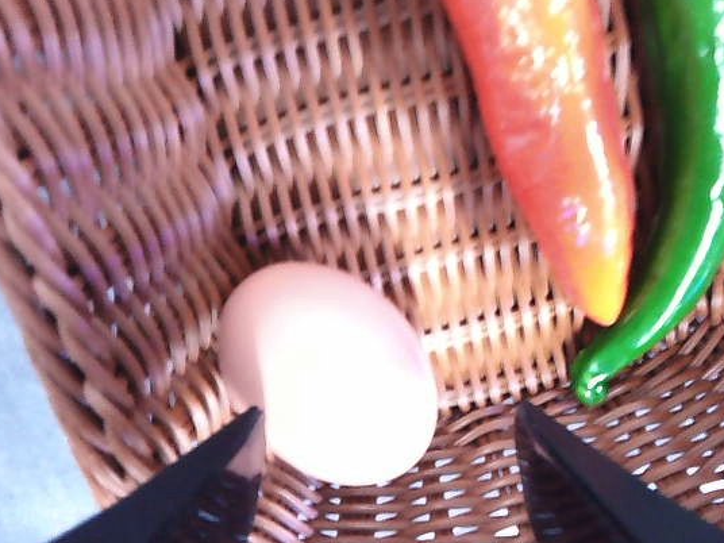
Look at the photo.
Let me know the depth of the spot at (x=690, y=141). Roughly 147 mm
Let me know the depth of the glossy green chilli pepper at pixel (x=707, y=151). Roughly 146 mm
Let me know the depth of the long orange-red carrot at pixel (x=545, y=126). Roughly 140 mm
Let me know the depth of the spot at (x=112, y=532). Roughly 80 mm
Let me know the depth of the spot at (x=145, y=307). Roughly 131 mm
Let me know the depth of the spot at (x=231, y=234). Roughly 165 mm
